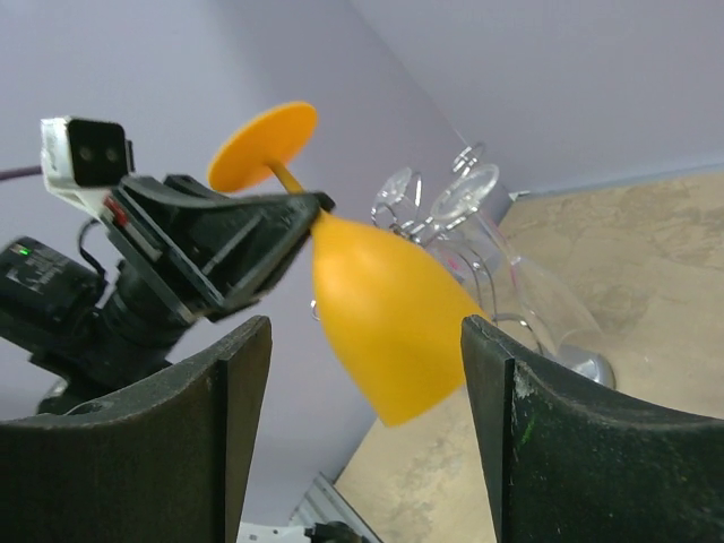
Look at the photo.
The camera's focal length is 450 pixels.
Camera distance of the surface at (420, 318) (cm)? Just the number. 21.8
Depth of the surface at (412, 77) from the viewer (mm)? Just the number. 914
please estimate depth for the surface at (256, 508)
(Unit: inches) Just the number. 31.6
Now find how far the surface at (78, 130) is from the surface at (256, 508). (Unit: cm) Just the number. 74.2
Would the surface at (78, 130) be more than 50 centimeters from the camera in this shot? no
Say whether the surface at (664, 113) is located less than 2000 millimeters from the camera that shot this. yes
